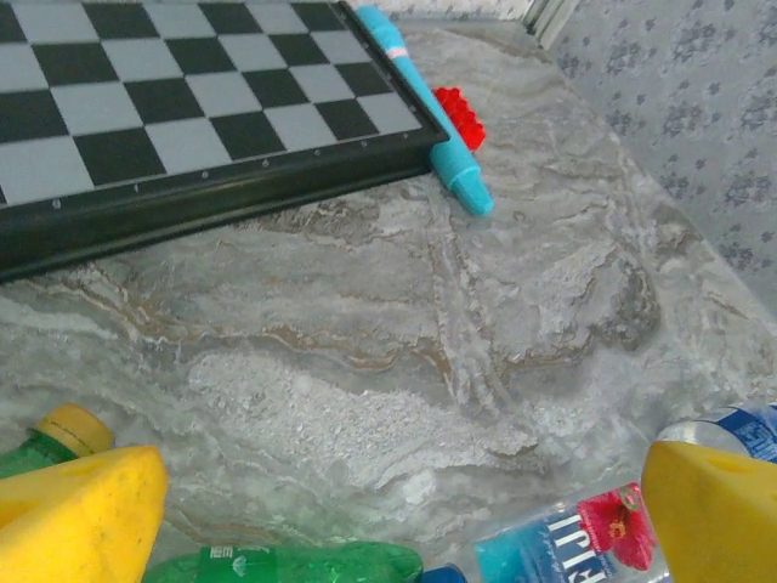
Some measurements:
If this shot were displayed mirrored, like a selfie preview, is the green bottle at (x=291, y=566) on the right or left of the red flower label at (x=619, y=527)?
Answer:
Right.
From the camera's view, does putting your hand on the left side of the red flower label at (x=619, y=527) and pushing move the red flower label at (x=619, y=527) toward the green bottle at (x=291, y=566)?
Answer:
No.
